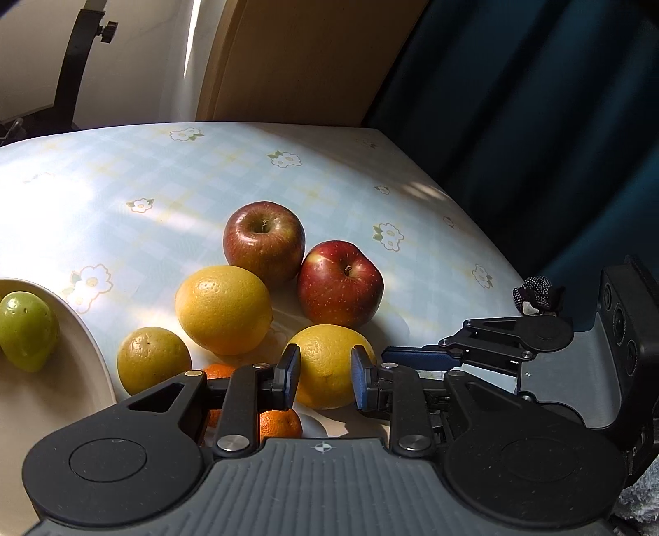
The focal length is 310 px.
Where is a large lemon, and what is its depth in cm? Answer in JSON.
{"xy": [223, 306], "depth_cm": 16.6}
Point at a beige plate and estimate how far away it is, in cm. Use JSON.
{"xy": [72, 388], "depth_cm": 13.1}
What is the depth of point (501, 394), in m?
0.075
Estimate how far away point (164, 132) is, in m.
0.324
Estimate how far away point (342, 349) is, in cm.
16.0
